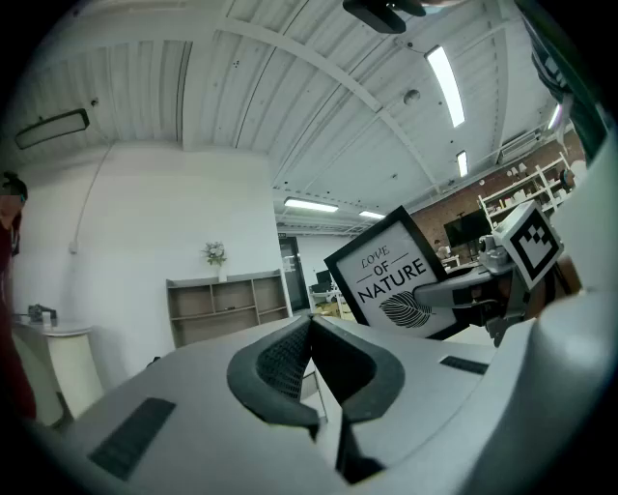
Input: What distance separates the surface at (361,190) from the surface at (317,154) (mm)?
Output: 1558 mm
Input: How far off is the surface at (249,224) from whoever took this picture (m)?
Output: 1.059 m
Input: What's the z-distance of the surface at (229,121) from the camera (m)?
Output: 1.040 m
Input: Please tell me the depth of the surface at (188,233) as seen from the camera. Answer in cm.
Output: 77.2 cm
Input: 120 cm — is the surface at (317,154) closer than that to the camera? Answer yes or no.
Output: no
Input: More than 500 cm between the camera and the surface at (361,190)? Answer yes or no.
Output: no
